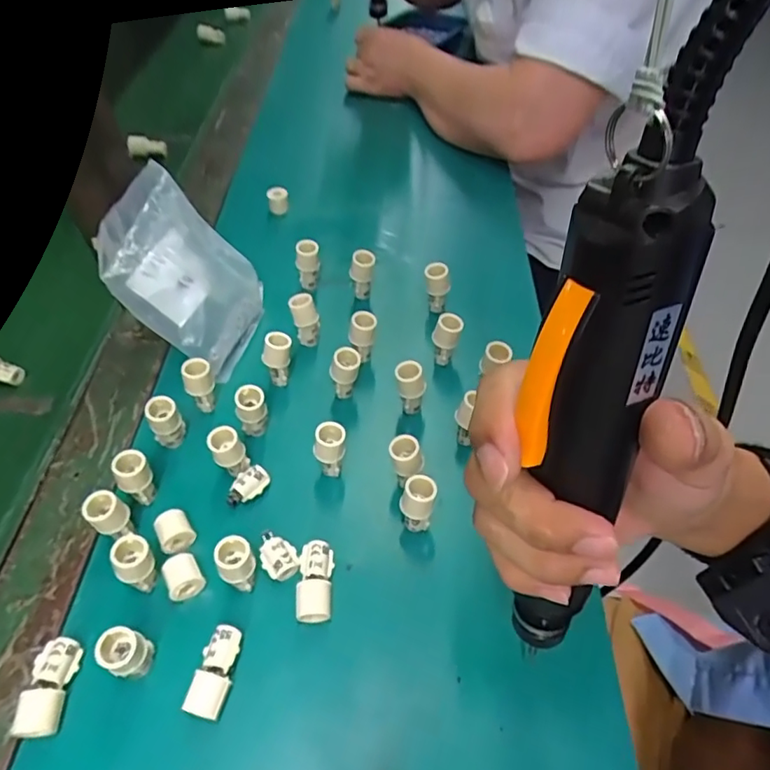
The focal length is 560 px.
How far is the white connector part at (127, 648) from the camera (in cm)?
28.9
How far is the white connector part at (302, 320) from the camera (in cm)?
44.7
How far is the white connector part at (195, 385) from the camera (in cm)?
40.3
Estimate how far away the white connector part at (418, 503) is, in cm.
34.2
